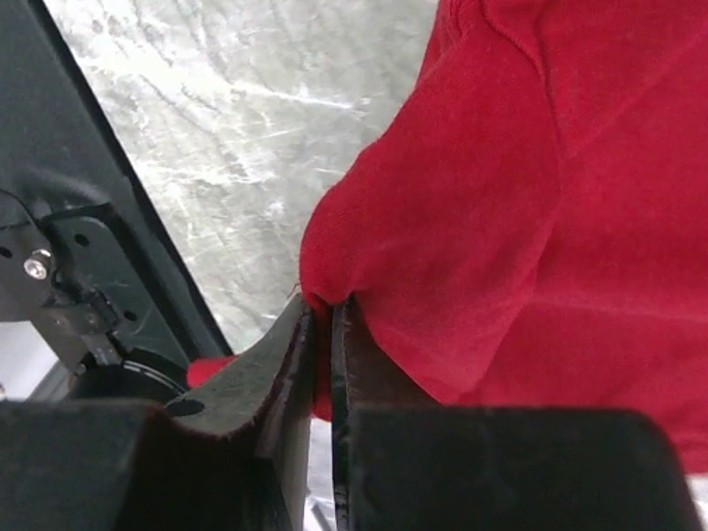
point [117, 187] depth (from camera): 0.20 meters
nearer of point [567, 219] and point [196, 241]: point [567, 219]
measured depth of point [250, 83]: 0.17 meters
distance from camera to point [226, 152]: 0.19 meters
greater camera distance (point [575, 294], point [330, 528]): point [330, 528]
